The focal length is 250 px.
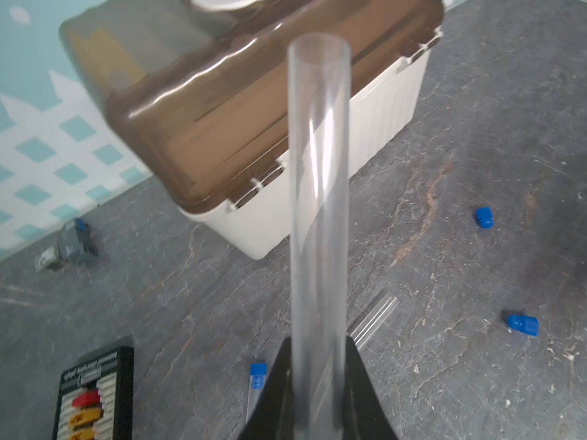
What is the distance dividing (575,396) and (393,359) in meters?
0.149

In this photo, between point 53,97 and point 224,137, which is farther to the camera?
point 53,97

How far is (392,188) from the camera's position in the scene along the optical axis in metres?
0.322

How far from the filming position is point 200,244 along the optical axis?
0.353 metres

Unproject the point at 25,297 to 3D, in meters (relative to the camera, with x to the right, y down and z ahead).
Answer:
(-0.369, 0.100, 0.383)

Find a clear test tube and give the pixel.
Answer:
(319, 183)

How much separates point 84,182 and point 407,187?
51.7 centimetres

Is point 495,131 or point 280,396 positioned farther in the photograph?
point 495,131

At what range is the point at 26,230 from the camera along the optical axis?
45.6 cm

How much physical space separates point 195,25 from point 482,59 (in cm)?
48.3

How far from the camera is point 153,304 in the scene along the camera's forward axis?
0.329 m

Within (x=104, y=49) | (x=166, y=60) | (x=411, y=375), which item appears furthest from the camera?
(x=411, y=375)

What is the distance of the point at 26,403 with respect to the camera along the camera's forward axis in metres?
0.311

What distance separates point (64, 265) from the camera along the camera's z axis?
390 millimetres

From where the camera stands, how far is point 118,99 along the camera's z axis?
0.462 ft

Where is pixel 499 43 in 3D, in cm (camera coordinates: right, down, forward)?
(37.5, -30.2, 40.7)

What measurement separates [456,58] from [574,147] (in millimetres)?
237

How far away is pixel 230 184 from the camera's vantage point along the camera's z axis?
7.77 inches
